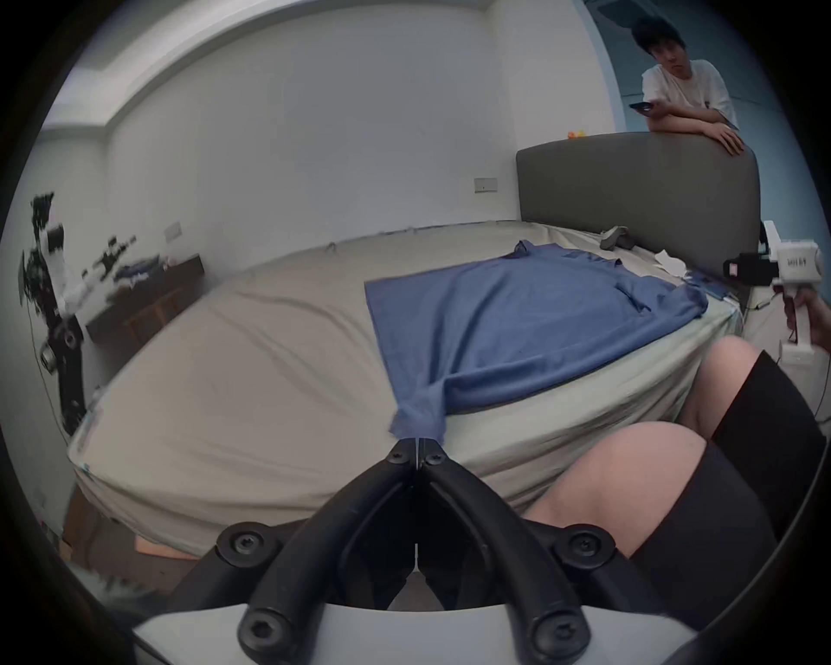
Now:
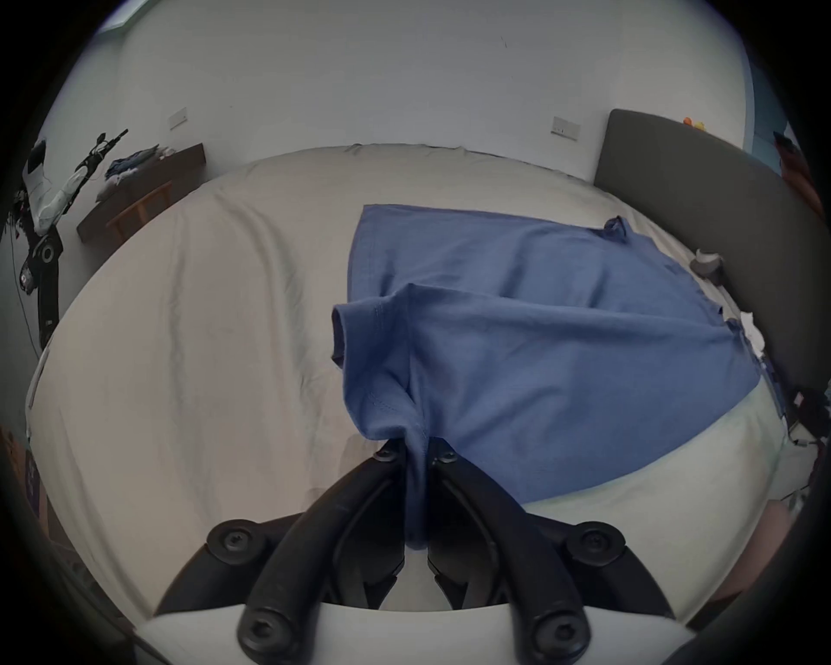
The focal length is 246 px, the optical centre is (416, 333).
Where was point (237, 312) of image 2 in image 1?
[321, 332]
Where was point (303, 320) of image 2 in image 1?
[359, 326]
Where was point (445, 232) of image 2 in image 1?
[412, 283]
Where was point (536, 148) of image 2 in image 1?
[467, 208]
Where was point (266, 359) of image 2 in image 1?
[348, 340]
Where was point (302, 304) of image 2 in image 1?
[356, 322]
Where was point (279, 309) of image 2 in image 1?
[345, 326]
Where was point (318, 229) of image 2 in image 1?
[344, 297]
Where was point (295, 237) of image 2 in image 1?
[332, 303]
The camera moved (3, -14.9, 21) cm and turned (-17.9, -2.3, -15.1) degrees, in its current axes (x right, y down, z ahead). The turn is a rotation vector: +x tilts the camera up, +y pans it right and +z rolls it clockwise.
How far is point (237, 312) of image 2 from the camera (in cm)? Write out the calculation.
In image 1: (321, 332)
Lens distortion: too large to triangulate
Estimated depth ≈ 18.0 cm
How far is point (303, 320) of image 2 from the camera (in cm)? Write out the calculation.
In image 1: (359, 326)
Lens distortion: small
Corrected for the turn = (359, 326) rotated by (17.9, 2.3, 15.1) degrees = (380, 232)
Disparity in y = 232 - 320 = -88 px
Pixels from centre = 232 - 333 = -101 px
Depth = (focal length × move down - pixels from centre × move ahead) / disparity = (246 × (-14.9) - (-101) × 21) / (-88) = (-3665.4 - (-2121)) / (-88) = -1544.4 / (-88) = 17.6 cm
